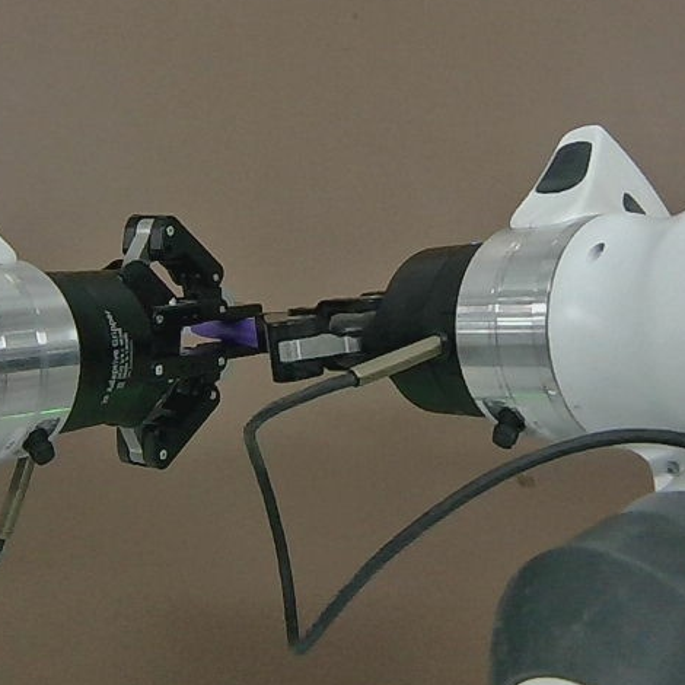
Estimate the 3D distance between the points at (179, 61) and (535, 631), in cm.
69.7
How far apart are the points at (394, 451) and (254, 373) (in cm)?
13.6
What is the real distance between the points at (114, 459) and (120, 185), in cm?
23.6
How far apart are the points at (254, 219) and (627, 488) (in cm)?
39.6
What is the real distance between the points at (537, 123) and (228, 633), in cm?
50.9
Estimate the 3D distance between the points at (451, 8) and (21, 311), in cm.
59.4
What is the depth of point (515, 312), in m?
0.37
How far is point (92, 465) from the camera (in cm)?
84.8
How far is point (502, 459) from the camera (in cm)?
85.4
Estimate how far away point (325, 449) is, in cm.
85.1
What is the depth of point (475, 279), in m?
0.39
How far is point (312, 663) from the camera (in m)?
0.82
